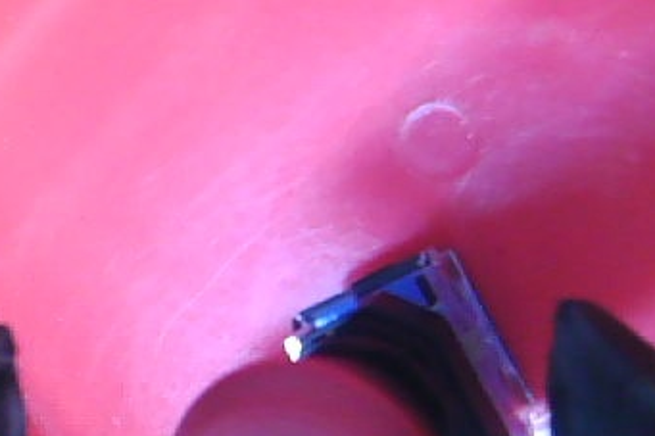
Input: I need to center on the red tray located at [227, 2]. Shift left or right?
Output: left
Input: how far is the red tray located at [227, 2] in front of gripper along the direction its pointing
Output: 98 millimetres
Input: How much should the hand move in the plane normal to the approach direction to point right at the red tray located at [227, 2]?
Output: left 14 millimetres and up 26 millimetres
